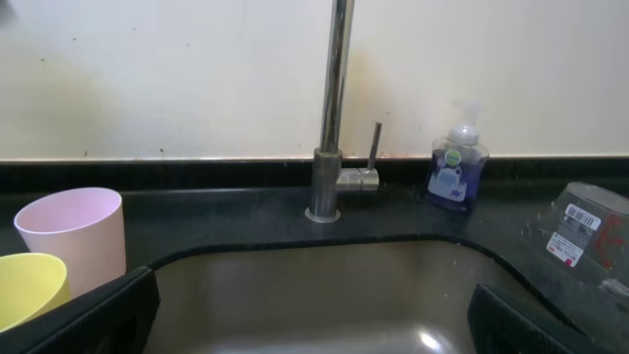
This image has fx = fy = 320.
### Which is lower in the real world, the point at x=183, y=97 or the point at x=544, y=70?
The point at x=183, y=97

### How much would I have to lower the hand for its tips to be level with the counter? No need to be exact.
Approx. 170 mm

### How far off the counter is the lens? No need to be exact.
Approx. 240 mm

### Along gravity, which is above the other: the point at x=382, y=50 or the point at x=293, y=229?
The point at x=382, y=50

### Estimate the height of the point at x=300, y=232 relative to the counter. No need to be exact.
Approx. 0 mm

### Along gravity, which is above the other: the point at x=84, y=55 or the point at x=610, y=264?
The point at x=84, y=55

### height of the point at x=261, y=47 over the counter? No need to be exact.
Approx. 206 mm

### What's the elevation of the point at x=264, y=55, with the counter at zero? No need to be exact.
Approx. 197 mm

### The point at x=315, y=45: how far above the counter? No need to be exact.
Approx. 213 mm

